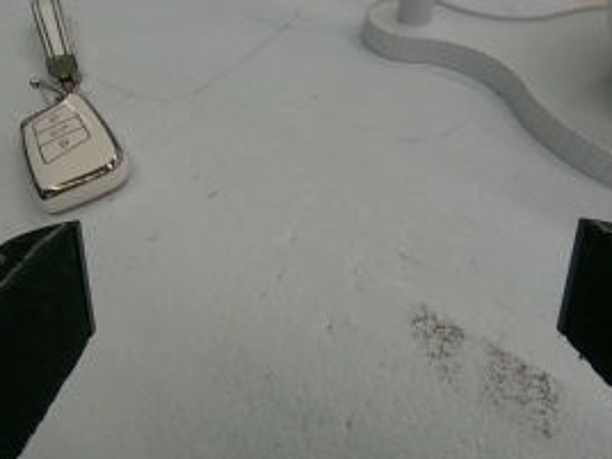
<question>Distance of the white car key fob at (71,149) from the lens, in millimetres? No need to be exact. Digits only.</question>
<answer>208</answer>
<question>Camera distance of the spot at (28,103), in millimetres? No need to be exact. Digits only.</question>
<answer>258</answer>
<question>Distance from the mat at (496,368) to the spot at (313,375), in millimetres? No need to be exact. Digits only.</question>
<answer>59</answer>
